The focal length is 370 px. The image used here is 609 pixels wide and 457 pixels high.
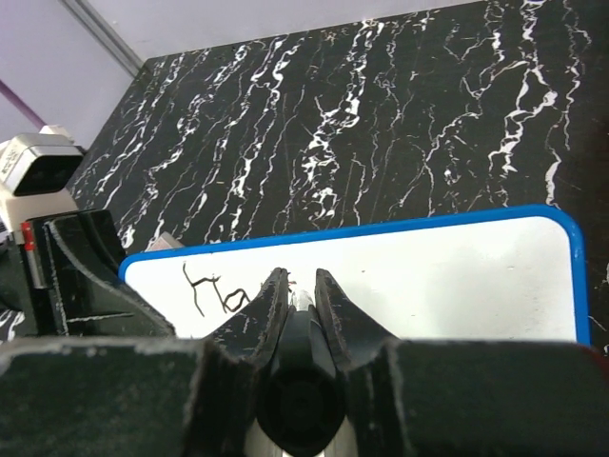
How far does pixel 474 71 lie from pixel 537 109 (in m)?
0.09

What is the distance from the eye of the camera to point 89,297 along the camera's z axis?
274 millimetres

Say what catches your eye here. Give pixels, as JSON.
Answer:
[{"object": "marker", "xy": [303, 301]}]

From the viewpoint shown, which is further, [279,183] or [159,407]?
[279,183]

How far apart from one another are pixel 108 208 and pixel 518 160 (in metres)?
0.57

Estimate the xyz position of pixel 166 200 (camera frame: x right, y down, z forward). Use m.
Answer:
(-0.207, -0.047, 0.546)

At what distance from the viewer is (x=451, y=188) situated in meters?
0.38

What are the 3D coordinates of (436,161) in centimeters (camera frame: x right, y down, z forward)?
(13.9, -7.7, 40.2)

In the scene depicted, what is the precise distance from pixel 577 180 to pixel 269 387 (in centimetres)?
37.8

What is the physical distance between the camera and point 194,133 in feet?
1.97

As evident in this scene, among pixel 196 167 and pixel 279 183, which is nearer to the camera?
pixel 279 183

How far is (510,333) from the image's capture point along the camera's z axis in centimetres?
20.2

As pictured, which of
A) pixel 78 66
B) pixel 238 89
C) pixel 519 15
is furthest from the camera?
pixel 78 66

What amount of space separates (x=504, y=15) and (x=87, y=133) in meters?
0.75

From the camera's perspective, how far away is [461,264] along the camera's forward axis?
7.97 inches

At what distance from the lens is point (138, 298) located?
0.904 ft

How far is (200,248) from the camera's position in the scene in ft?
0.84

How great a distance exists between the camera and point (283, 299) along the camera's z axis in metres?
0.12
